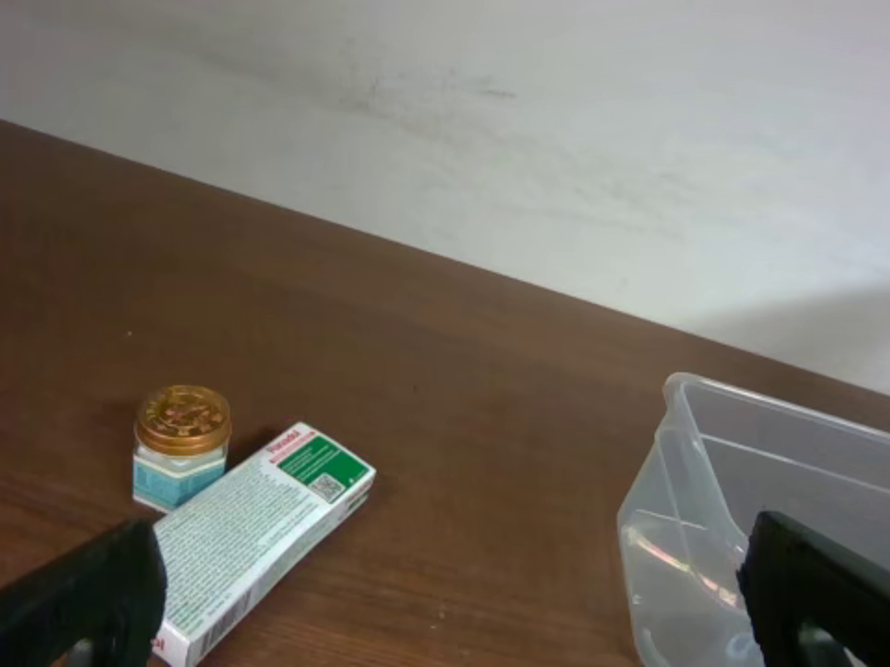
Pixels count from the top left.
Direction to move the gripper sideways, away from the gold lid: right.
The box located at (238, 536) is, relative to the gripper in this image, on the left.
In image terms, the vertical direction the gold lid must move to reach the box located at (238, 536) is down.
